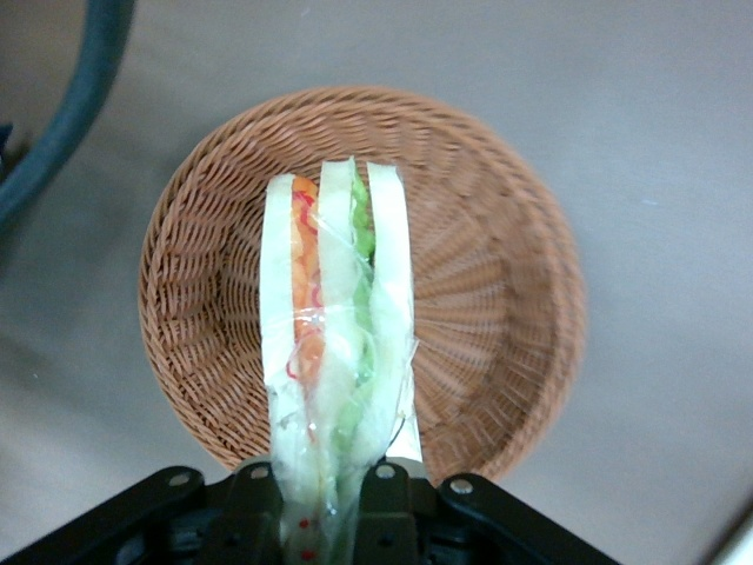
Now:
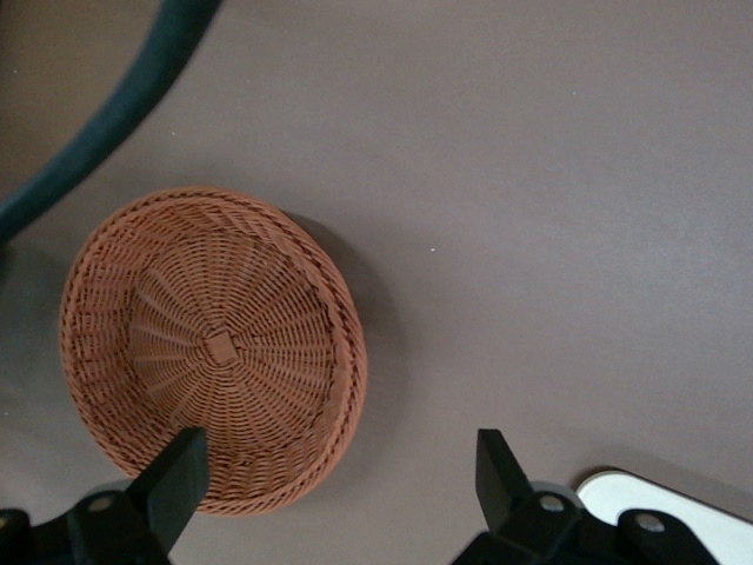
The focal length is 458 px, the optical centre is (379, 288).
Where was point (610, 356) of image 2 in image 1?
out of view
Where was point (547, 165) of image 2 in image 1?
out of view
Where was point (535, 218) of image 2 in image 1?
out of view
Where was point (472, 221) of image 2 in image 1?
[708, 171]
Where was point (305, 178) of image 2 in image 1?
[491, 94]
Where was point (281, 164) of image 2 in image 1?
[460, 71]
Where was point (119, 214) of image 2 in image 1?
[245, 119]
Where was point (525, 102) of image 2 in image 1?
out of view
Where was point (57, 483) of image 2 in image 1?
[102, 461]
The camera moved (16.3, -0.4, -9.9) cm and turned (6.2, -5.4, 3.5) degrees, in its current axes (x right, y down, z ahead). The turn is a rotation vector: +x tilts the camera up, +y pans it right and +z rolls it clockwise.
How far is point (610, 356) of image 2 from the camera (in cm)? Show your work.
Match in image 1: out of view, so can't triangulate
Depth ≈ 37.8 cm
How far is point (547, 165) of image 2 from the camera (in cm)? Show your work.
Match in image 1: out of view, so can't triangulate
Depth ≈ 36.7 cm
